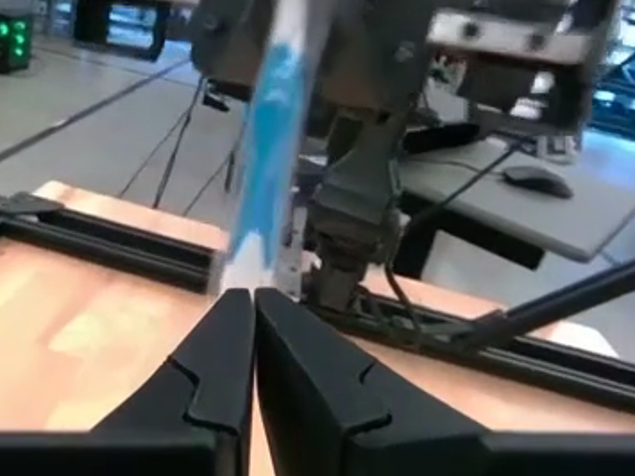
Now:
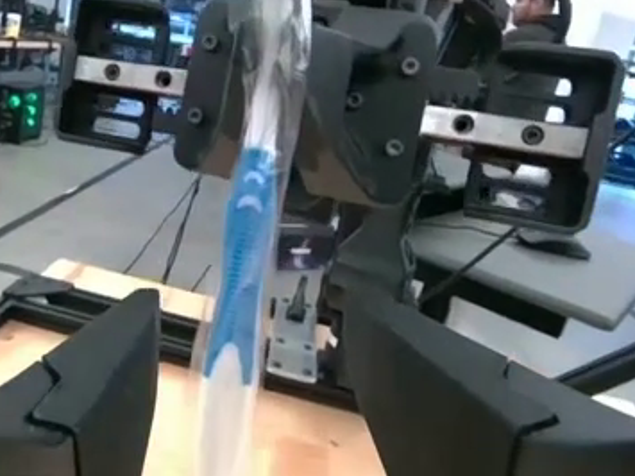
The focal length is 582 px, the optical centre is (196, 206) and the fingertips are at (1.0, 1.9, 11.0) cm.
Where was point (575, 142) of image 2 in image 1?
[573, 49]
